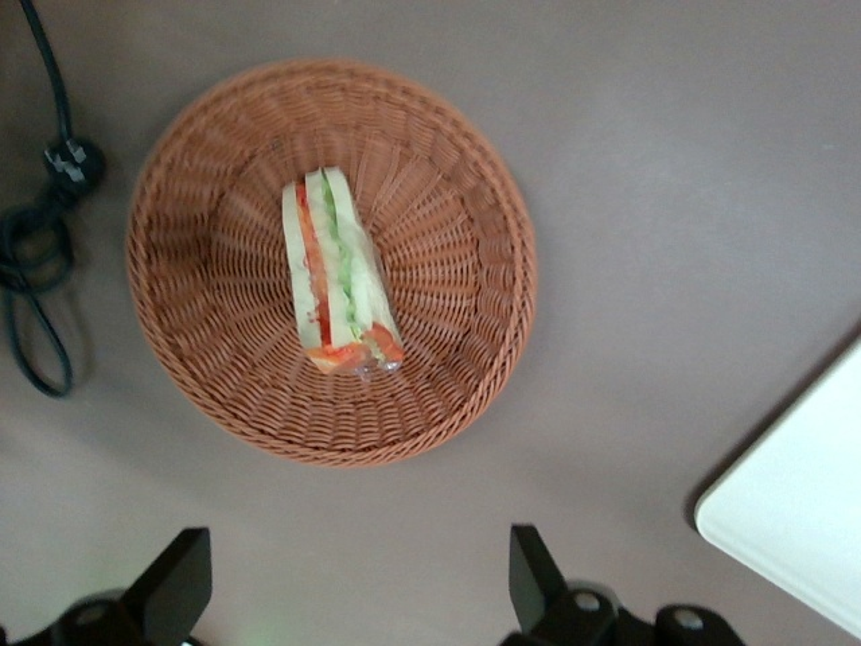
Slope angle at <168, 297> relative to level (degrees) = 59
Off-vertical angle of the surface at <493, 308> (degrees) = 29
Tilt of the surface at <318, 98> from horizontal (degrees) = 58
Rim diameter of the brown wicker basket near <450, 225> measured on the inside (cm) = 27.0
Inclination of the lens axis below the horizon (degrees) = 73
